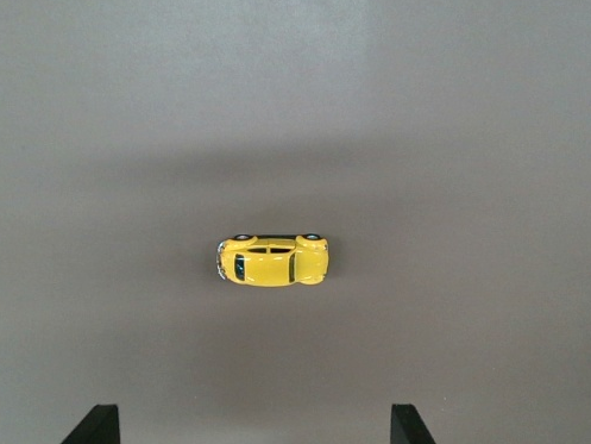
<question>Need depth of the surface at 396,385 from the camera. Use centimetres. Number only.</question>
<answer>51.9</answer>
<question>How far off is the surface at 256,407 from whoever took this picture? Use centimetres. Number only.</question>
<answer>51.6</answer>
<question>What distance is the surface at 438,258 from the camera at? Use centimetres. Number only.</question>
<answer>47.8</answer>
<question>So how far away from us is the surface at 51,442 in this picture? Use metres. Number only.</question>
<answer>0.508</answer>
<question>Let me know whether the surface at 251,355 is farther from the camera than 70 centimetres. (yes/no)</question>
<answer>No</answer>
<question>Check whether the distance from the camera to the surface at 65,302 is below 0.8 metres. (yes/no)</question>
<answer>Yes</answer>
